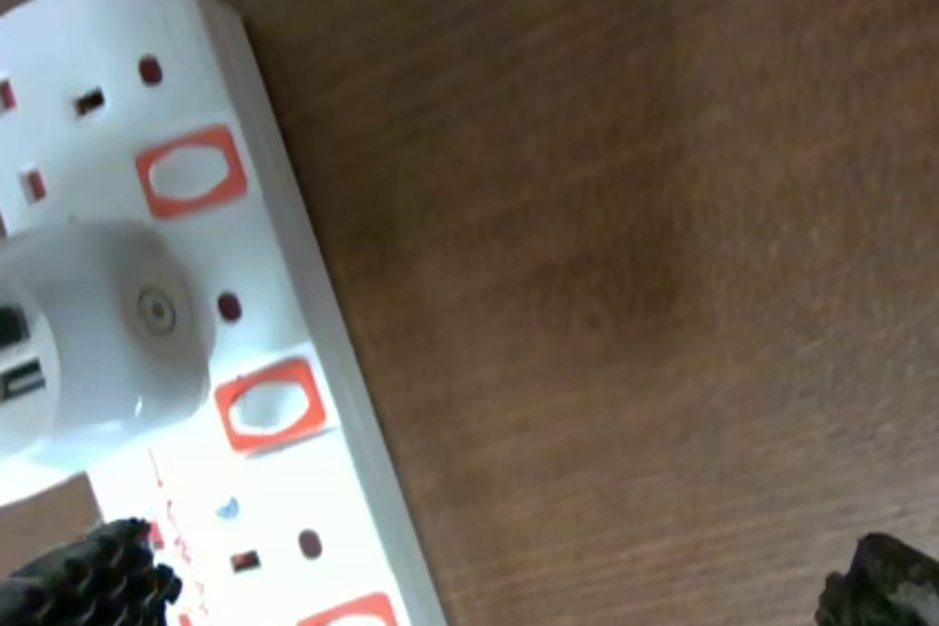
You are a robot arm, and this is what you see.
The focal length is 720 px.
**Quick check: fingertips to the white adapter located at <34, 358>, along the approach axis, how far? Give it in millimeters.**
39

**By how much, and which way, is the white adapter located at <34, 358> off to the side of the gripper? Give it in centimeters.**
left by 8.4

